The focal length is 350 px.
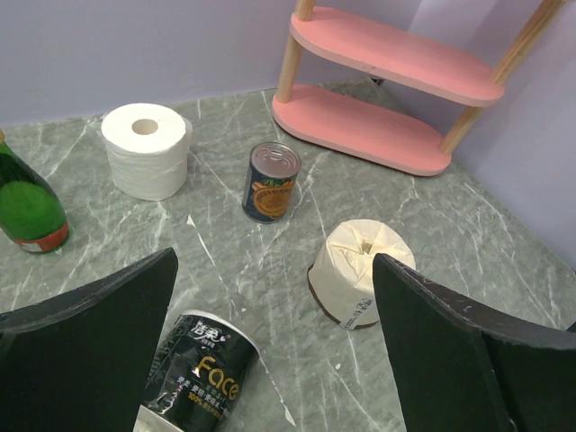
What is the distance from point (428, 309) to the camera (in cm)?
9.0

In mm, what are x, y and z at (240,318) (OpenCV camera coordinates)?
(-61, 131, 462)

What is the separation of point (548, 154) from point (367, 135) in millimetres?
347

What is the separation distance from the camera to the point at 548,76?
63.9 centimetres

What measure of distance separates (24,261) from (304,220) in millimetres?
395

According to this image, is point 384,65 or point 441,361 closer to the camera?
point 441,361

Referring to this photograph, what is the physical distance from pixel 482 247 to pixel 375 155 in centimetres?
26.0

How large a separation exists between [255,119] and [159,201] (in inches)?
11.01

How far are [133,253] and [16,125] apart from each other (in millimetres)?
324

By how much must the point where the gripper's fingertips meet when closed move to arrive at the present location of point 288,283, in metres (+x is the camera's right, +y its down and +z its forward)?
(0.008, 0.076, 0.360)

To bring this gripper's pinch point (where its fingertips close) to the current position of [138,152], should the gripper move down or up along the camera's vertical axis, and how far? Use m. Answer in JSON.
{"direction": "up", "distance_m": 0.105}

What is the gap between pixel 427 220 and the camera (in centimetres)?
65.1

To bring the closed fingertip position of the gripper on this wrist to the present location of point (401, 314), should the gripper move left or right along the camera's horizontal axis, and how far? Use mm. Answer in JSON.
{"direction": "right", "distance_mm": 42}

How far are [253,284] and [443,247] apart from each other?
1.136 ft

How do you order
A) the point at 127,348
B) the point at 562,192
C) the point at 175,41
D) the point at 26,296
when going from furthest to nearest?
1. the point at 562,192
2. the point at 175,41
3. the point at 26,296
4. the point at 127,348

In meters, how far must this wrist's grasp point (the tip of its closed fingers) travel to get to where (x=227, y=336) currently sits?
0.23

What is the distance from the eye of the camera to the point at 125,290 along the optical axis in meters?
0.10

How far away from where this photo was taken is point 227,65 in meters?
0.71

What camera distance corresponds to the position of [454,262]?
60.2cm

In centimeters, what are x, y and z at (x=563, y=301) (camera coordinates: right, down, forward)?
(47.9, 14.3, 60.2)

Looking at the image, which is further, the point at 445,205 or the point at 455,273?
the point at 445,205

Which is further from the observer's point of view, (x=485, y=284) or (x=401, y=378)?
(x=485, y=284)

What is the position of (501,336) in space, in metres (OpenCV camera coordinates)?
(0.039, 0.022, 0.064)

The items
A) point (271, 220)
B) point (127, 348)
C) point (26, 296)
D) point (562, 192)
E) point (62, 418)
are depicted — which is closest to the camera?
point (62, 418)

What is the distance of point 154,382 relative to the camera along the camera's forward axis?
31.4cm

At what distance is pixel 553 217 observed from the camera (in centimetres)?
69.9

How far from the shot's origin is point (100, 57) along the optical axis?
57.4 cm
